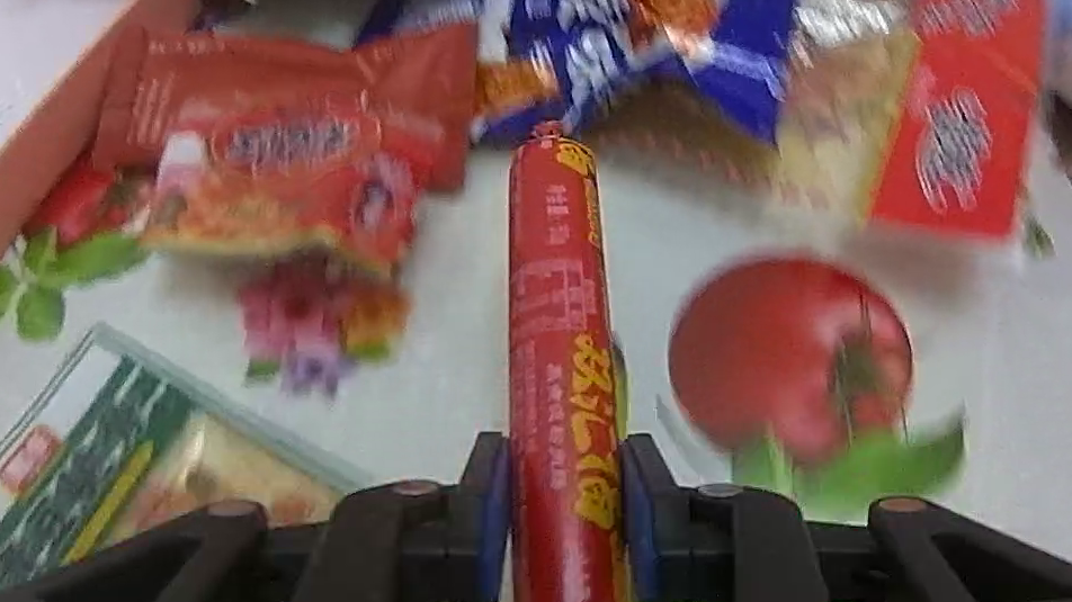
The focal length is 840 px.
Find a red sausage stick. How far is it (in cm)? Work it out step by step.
Position in the image: (562, 368)
Edge pixels: (509, 406), (617, 403)
Size in the image = sqrt((617 - 509)^2 + (406 - 403)^2) = 108 px
Real size: about 1.9 cm
Depth = focal length * real size / size in the image = 840 * 1.9 / 108 = 14.8 cm
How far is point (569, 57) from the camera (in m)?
0.265
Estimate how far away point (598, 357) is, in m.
0.152
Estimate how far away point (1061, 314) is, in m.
0.218
